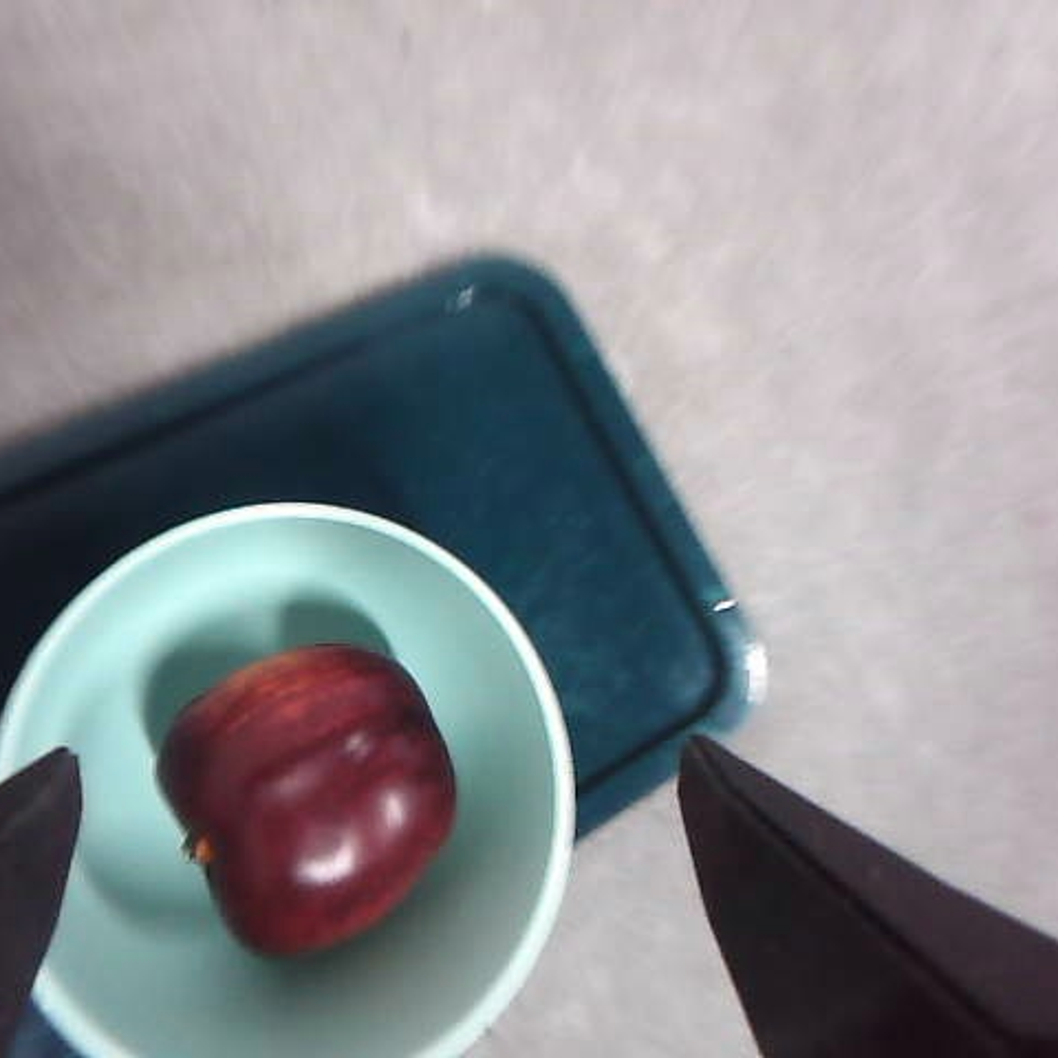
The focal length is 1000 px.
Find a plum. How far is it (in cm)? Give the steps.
Location: (307, 796)
Edge pixels: (251, 663), (379, 920)
Size in pixels = sqrt((379 - 251)**2 + (920 - 663)**2) = 287 px
True size ~ 6.2 cm
Depth = focal length * true size / size in pixels = 1000 * 6.2 / 287 = 21.6 cm
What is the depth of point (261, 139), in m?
0.302
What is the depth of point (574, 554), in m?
0.298
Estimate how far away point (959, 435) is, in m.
0.354
